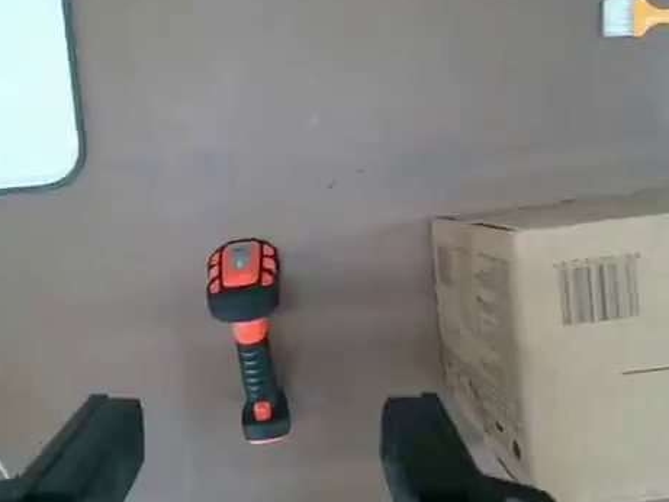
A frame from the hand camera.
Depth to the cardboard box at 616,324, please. Approximately 393 mm.
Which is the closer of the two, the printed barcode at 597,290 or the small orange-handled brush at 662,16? That would be the printed barcode.
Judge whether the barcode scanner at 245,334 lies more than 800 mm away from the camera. No
